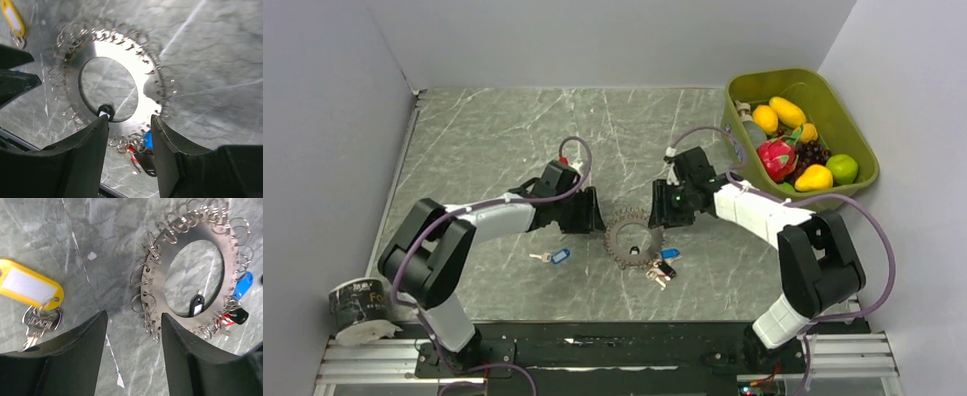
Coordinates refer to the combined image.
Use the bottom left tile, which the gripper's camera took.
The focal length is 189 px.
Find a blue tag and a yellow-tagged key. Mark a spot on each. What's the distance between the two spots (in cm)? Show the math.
Blue tag: pixel (242, 285), depth ≈ 24.9 cm
Yellow-tagged key: pixel (25, 283), depth ≈ 12.3 cm
Difference in the image plane ≈ 21.2 cm
Depth difference = 24.9 − 12.3 = 12.6 cm
Distance = √(difference in the image plane² + depth difference²) = √(21.2² + 12.6²) = 24.7 cm
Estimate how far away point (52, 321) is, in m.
0.144
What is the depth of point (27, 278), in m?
0.122
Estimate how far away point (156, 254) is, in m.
0.172
